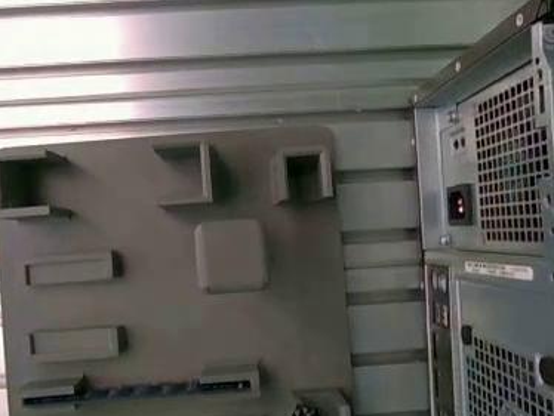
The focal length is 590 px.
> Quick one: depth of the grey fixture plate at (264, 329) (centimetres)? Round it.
roughly 37 centimetres
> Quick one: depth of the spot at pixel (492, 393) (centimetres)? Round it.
roughly 28 centimetres
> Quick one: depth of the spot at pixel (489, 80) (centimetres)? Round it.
roughly 30 centimetres
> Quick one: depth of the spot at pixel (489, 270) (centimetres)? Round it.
roughly 28 centimetres
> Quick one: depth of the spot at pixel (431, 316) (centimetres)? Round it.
roughly 37 centimetres
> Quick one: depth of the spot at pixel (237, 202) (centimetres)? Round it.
roughly 37 centimetres
